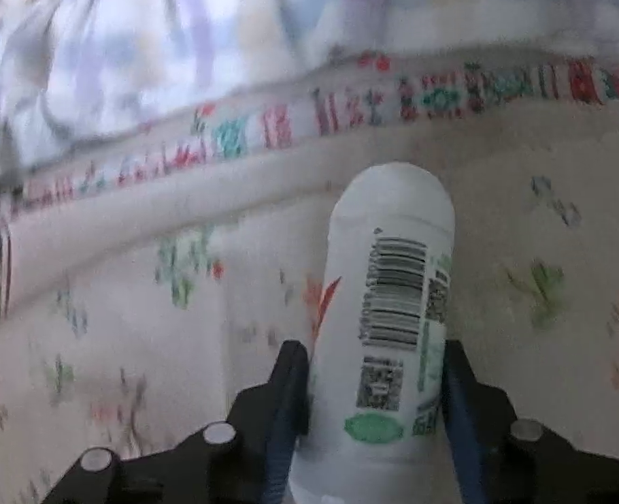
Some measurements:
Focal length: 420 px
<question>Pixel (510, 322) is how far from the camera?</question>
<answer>Approx. 0.121 metres</answer>
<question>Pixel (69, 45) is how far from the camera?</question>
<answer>Approx. 0.155 metres</answer>
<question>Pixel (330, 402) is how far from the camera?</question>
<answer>Approx. 0.096 metres</answer>
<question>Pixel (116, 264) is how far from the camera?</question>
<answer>Approx. 0.167 metres</answer>
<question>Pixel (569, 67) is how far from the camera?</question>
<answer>Approx. 0.146 metres</answer>
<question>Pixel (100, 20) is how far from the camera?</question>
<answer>Approx. 0.145 metres</answer>
